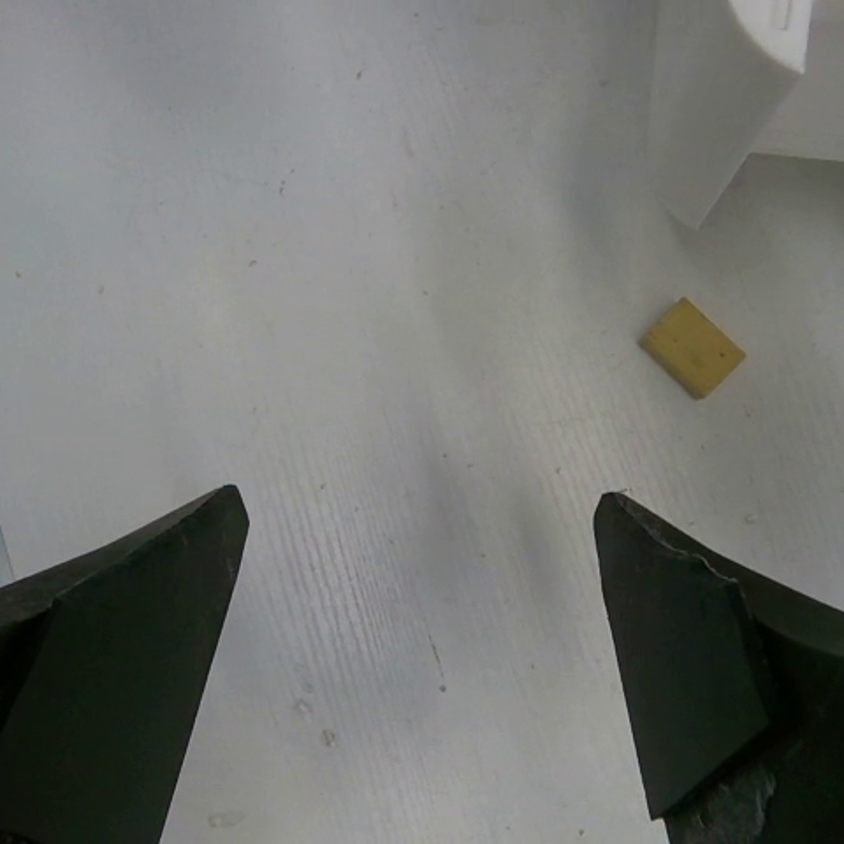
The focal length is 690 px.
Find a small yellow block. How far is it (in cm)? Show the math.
Pixel: (693, 347)
Edge pixels: (659, 318), (723, 378)
Size in the image = √((723 - 659)² + (378 - 318)²) = 88 px
True size ≈ 3.2 cm
Depth = focal length × true size / size in the image = 690 × 3.2 / 88 = 25.1 cm
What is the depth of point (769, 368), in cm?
26.0
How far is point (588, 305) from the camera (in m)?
0.267
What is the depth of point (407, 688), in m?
0.263
